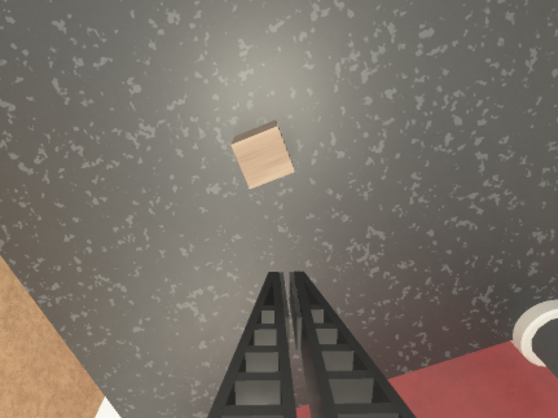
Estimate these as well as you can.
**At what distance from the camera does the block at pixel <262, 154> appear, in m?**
0.373 m

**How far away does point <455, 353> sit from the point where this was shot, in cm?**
52.3 cm

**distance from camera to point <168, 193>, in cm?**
43.2 cm

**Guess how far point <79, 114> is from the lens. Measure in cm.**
39.9 cm

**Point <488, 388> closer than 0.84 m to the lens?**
yep

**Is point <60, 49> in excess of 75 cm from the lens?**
nope

